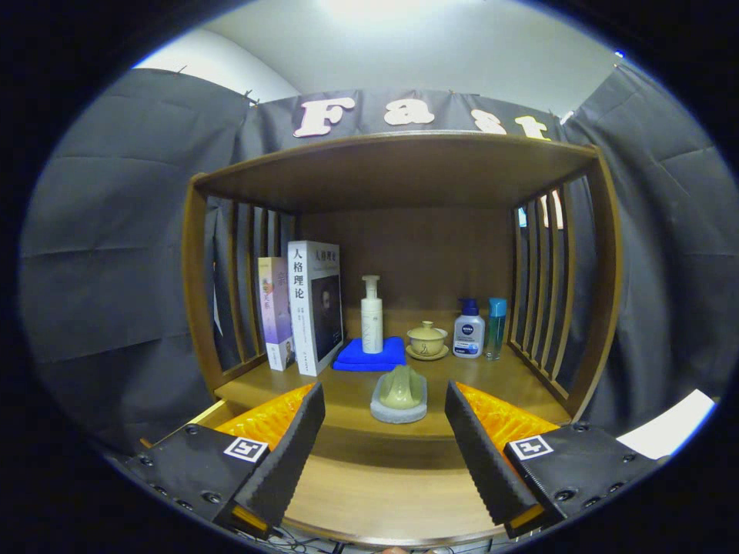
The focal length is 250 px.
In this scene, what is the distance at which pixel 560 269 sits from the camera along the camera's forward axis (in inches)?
12.74

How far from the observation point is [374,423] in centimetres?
26.9

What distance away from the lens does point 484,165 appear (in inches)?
11.17

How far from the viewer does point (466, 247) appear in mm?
544

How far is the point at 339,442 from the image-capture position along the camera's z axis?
0.260 m

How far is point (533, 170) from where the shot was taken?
270 mm

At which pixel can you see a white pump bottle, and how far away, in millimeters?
[371,315], 492 millimeters

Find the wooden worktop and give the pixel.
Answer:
(390, 492)

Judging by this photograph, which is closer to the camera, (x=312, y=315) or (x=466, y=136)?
(x=466, y=136)

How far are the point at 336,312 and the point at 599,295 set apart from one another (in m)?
0.465

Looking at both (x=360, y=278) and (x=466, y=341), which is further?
(x=360, y=278)

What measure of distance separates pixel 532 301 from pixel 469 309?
0.131 meters

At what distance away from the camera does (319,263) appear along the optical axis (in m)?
0.444

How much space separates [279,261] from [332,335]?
0.201m

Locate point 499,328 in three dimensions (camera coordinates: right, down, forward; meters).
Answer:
(0.248, 0.113, 0.430)

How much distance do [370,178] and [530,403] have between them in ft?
1.494

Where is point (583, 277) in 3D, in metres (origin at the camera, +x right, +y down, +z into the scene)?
(0.907, -0.011, 0.788)

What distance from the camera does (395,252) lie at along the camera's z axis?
22.88 inches

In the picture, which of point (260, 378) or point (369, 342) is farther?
point (369, 342)
